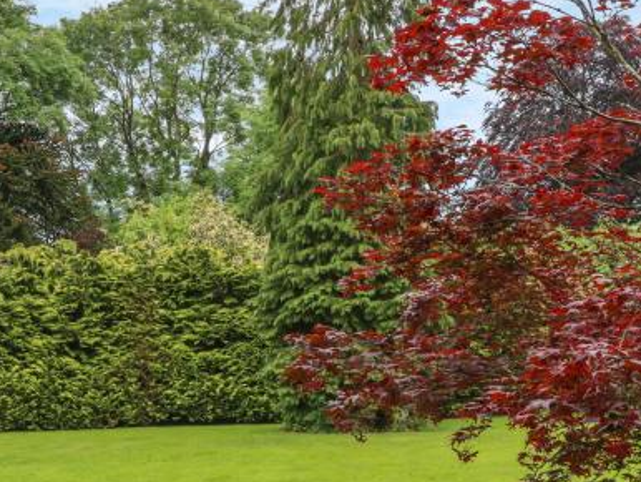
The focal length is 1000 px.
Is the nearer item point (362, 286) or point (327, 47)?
point (362, 286)

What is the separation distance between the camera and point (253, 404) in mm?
18708

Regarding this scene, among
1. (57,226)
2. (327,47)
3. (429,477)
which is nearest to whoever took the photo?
(429,477)

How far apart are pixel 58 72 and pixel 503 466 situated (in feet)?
83.1

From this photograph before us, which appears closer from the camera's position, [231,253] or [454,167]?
[454,167]

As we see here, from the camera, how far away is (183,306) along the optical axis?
741 inches

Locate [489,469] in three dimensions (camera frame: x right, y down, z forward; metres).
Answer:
(1.84, 2.51, 11.20)

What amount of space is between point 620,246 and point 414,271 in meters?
1.05

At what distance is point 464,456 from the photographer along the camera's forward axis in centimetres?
515

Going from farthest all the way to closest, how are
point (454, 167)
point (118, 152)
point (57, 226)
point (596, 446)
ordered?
1. point (118, 152)
2. point (57, 226)
3. point (454, 167)
4. point (596, 446)

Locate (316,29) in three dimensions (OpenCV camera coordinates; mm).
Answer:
(-81, -3557, 17004)

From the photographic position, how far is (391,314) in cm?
1620

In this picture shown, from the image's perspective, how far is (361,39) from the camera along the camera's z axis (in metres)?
16.8

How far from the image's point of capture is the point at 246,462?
12264 mm

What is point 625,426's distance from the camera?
11.4 feet

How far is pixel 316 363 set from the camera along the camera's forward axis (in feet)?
15.0

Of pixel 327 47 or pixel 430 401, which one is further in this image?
pixel 327 47

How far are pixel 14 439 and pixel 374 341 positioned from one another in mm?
12876

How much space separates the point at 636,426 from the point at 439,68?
2.08 metres

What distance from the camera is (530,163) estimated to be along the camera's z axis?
194 inches

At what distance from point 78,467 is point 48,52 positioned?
906 inches

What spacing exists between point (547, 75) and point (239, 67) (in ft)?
112

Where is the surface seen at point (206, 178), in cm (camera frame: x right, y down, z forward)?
(-427, -234, 3747)
